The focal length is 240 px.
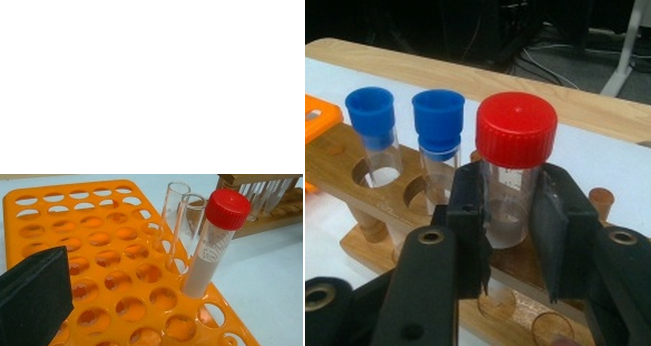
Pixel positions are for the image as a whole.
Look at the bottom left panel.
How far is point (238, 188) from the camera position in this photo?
9.75 inches

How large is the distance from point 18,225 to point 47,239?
28 millimetres

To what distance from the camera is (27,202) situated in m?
0.251

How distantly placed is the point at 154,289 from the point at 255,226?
0.638 feet

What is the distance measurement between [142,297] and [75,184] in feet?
0.483

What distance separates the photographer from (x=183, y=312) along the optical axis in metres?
0.151

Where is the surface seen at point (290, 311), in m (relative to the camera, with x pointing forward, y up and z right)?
(0.223, -0.049, 0.131)

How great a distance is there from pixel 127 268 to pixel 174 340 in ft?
0.198

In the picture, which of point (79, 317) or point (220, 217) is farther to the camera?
point (79, 317)

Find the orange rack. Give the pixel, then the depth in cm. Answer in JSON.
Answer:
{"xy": [98, 224], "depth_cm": 20.6}

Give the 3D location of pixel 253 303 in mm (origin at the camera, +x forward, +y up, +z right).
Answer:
(226, -41, 97)

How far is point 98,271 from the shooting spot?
0.167m

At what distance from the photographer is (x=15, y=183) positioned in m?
0.317

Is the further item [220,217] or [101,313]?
[101,313]

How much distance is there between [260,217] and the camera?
0.307m

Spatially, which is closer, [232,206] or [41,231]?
[232,206]

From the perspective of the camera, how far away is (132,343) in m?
0.142

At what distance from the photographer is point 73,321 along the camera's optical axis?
0.140m
